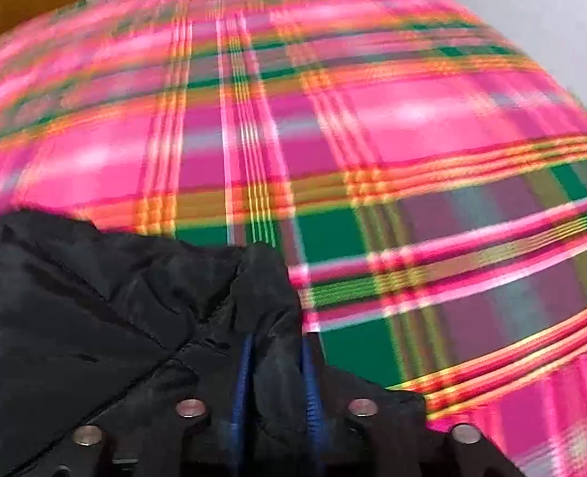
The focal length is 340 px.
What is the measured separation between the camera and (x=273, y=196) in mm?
221

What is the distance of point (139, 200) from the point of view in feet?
0.72

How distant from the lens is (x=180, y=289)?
15.5 centimetres

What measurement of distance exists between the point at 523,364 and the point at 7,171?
0.45 metres

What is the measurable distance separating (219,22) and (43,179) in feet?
1.12

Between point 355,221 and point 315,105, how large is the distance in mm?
128

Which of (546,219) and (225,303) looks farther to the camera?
(546,219)

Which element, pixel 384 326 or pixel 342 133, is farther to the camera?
pixel 342 133

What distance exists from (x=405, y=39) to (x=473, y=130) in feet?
0.58

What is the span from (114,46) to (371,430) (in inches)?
21.72

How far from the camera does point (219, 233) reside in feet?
0.67

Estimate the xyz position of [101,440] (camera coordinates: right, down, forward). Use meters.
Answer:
(-0.045, 0.048, 0.060)

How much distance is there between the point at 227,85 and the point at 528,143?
28.4 centimetres

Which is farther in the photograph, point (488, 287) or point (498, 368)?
point (488, 287)

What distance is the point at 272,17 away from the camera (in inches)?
16.41

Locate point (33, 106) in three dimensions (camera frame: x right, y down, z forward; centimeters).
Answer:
(-32.9, -17.7, 31.5)

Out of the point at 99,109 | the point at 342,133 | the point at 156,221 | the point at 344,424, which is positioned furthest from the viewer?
the point at 99,109

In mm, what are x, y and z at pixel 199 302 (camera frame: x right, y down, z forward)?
(-44, 30, 152)

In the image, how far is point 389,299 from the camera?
0.18 m

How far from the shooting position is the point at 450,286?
18.0cm

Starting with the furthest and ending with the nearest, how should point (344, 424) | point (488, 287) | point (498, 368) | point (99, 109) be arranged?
point (99, 109) → point (488, 287) → point (498, 368) → point (344, 424)

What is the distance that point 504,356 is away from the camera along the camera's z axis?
15.4 cm

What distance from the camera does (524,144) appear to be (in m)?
0.23
